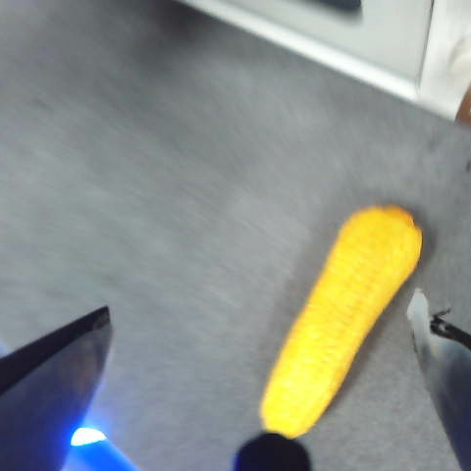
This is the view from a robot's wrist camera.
Operator: Sideways direction to move the gripper toward the oven @ column 387, row 38?
Robot: Right.
Operator: In which vertical direction within the image would the gripper move away from the oven @ column 387, row 38?
Robot: Down.
